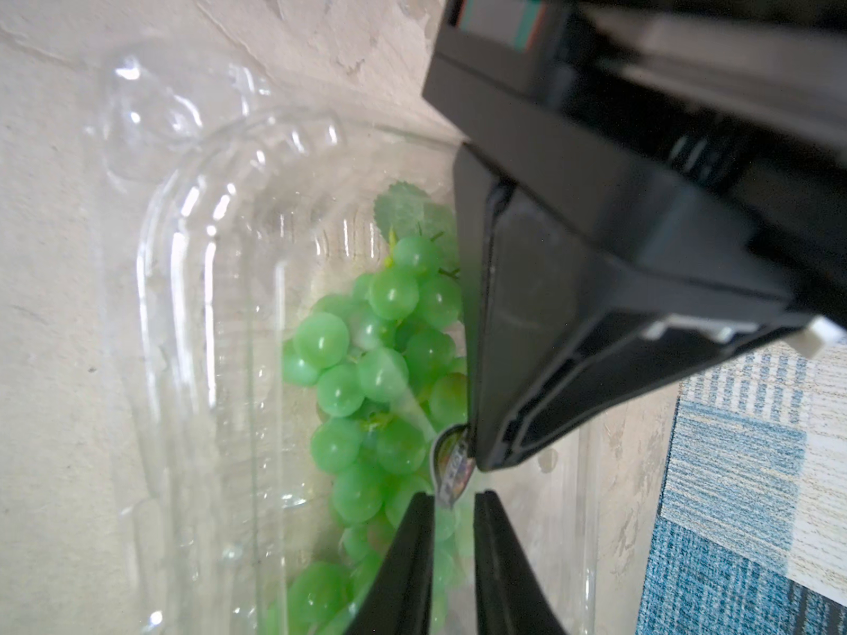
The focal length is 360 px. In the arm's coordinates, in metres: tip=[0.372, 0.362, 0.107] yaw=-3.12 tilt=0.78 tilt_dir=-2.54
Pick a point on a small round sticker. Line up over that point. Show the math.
Small round sticker: pixel (453, 466)
Where the gripper would land: (358, 440)
Error right in the picture ≈ 0.005 m
Error up in the picture ≈ 0.009 m (as if seen from straight overhead; perspective puts the point's pixel below the landing spot)
Picture right, in the arm's axes = (cos(yaw), sin(yaw)) = (cos(-3.12), sin(-3.12)) = (-1.000, -0.022)
Picture up, in the arm's axes = (-sin(yaw), cos(yaw)) = (0.022, -1.000)
Move = error right * picture right + error up * picture up = 0.005 * (-1.000, -0.022) + 0.009 * (0.022, -1.000) = (-0.005, -0.009) m
New position = tip + move = (0.372, 0.362) + (-0.005, -0.009) = (0.367, 0.353) m
Length of the move = sqrt((-0.005)^2 + (-0.009)^2) = 0.010 m
Lined up before moving (within 0.02 m)? 0.010 < 0.02, so yes
